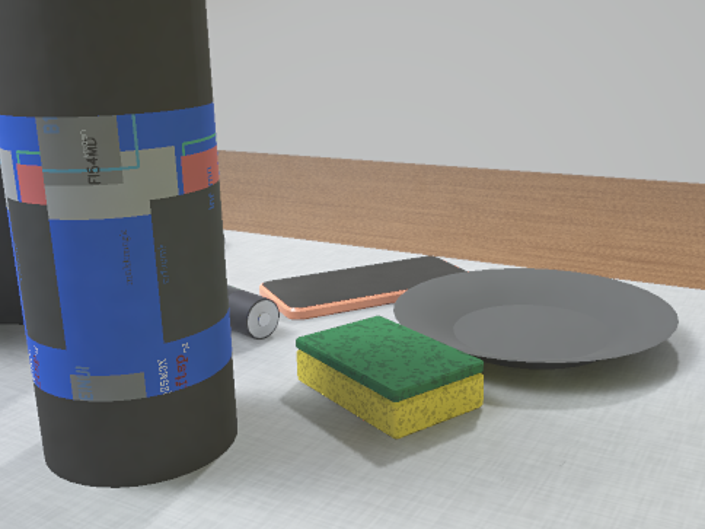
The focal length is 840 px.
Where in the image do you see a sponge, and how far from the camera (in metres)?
[391,375], 0.396 metres

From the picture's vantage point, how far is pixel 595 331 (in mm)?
500

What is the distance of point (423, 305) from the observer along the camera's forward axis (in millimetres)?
527

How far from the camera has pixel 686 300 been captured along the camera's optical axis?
0.56 meters

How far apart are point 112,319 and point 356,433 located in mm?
128

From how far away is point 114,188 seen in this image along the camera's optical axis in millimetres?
321

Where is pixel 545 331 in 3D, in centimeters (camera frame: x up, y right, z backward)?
(-4.1, 11.7, -50.3)

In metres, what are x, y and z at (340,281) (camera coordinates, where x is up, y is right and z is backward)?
(-0.013, -0.009, -0.596)

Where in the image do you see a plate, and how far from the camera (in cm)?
(536,316), 52.7 cm

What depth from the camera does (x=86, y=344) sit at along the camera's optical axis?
1.109 feet

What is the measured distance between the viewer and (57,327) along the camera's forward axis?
1.114 feet

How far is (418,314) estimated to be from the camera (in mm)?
512

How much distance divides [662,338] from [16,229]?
325 mm

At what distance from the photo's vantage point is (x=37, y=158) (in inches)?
12.59

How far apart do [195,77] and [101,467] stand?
0.17 meters
